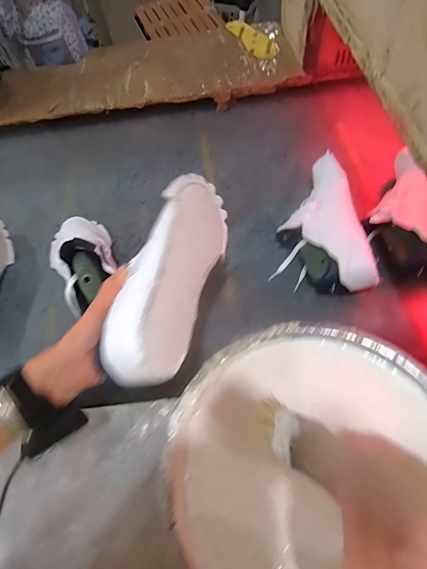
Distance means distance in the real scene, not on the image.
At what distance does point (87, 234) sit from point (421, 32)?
0.605 meters

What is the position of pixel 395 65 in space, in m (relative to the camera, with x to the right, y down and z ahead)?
(0.246, -0.297, 0.476)

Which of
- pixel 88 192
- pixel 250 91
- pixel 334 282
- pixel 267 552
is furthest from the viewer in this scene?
pixel 250 91

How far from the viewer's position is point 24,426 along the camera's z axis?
354mm

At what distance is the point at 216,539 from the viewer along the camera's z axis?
355mm

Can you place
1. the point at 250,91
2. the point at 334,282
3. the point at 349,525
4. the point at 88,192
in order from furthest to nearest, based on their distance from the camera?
the point at 250,91, the point at 88,192, the point at 334,282, the point at 349,525

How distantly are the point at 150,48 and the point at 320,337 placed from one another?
103.5 centimetres

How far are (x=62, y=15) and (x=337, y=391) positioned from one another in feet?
3.957

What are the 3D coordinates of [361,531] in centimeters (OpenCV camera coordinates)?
(7.8, 13.1, 18.6)

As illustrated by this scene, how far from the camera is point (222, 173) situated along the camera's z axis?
2.576ft

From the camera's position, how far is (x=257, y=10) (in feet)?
5.141

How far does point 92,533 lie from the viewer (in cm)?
43.9

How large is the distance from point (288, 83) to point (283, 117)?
0.305 ft

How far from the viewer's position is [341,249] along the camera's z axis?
0.560 meters

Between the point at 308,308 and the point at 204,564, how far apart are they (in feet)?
1.254

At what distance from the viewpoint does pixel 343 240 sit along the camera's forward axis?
561 mm

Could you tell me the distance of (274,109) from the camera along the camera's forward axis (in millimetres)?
878

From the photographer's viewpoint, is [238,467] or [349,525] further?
[238,467]

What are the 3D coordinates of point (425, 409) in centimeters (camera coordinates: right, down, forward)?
(24.1, 14.3, 40.0)

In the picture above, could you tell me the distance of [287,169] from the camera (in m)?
0.760

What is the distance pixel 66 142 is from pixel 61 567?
85.1 cm

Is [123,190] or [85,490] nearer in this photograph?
[85,490]

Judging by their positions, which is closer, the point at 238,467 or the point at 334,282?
the point at 238,467
